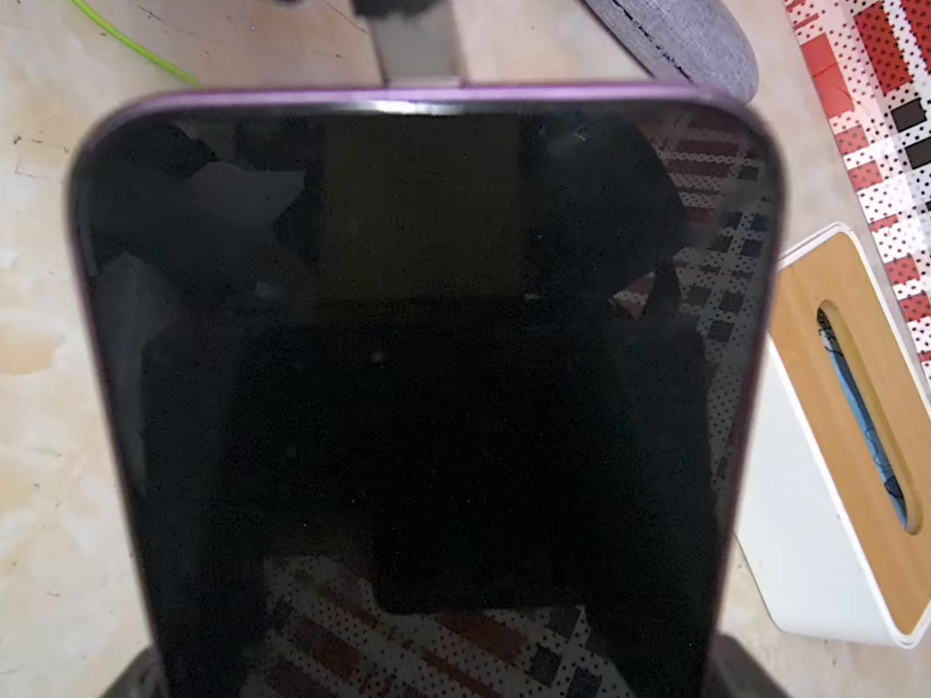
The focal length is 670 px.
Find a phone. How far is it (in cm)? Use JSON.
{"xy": [426, 303], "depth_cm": 7.5}
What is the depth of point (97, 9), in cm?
24.6
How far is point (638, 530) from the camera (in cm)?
8.2
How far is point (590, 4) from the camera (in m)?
0.391
